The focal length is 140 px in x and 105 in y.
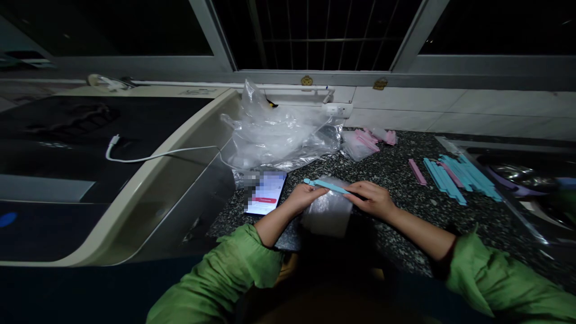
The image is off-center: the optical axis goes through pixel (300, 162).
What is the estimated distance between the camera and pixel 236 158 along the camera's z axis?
46.5 centimetres

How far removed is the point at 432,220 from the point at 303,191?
306mm

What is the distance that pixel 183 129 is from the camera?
29.0 cm

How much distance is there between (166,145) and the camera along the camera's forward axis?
0.865ft

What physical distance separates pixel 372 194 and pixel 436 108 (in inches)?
20.98

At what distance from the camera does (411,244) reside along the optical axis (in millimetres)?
285

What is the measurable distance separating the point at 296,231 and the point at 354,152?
1.186ft

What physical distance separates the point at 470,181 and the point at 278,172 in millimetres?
537

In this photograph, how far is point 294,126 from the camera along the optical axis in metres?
0.50

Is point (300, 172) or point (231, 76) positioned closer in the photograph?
point (300, 172)

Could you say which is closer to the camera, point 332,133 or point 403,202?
point 403,202

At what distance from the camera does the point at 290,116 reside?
0.60m

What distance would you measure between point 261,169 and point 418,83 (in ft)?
1.97

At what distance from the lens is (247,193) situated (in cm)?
38.2

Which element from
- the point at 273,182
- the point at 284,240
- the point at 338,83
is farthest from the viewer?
the point at 338,83

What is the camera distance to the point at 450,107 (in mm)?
496

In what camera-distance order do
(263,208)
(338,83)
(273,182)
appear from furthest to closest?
(338,83), (273,182), (263,208)

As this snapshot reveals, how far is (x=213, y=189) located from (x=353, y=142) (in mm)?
496

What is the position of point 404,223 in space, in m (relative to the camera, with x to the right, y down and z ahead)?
(0.197, 0.155, 0.270)

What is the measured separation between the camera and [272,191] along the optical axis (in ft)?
1.21

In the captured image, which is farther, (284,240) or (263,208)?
(263,208)

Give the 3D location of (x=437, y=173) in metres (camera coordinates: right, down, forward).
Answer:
(0.396, 0.046, 0.412)

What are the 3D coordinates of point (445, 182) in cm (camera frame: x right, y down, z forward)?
(39.6, 7.3, 38.8)
